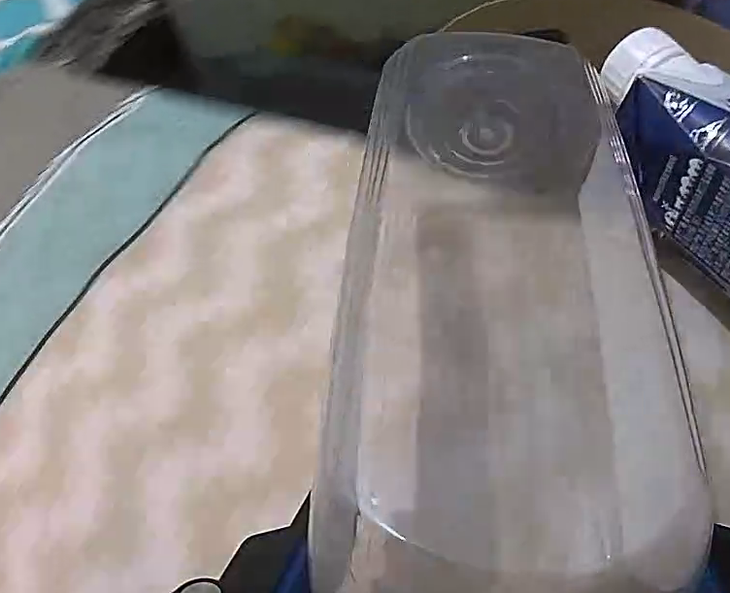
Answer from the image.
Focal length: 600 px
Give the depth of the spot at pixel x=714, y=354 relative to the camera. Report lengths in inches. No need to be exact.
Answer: That's 5 in.
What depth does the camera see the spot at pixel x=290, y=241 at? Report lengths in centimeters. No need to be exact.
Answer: 19 cm from the camera.
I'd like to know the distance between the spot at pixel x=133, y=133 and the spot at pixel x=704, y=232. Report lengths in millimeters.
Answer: Roughly 233 mm.
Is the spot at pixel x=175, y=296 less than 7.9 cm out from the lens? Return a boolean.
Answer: false
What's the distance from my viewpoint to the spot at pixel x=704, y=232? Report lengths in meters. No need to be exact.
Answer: I'd estimate 0.14 m.
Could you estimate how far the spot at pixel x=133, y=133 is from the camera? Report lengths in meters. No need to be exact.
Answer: Somewhere near 0.25 m.
